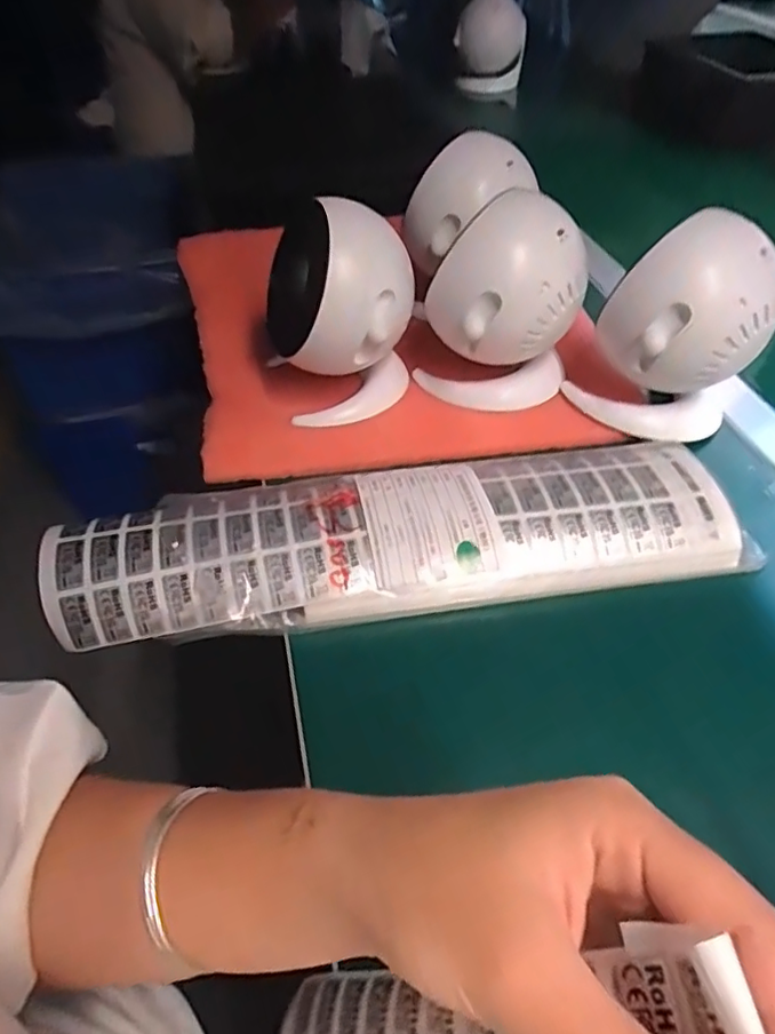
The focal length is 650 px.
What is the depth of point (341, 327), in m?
0.427
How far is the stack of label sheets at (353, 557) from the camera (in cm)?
39.1
